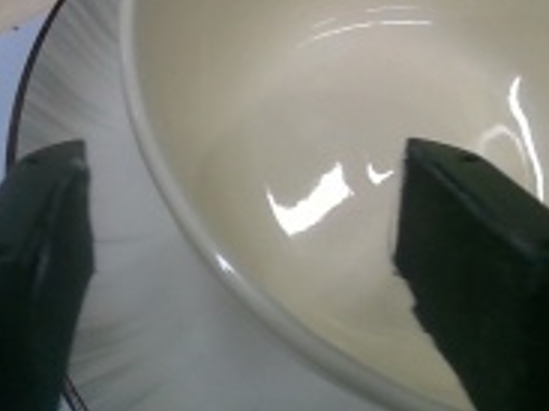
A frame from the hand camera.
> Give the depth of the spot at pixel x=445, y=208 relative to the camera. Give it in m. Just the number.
0.090
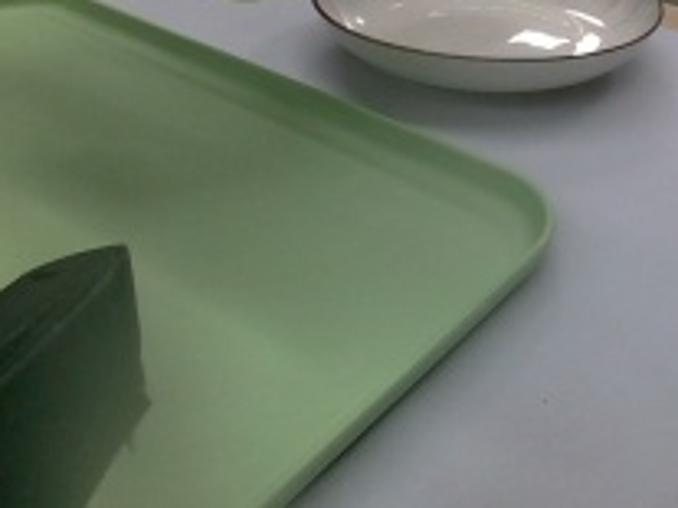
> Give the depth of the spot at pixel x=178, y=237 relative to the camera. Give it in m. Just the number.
0.249
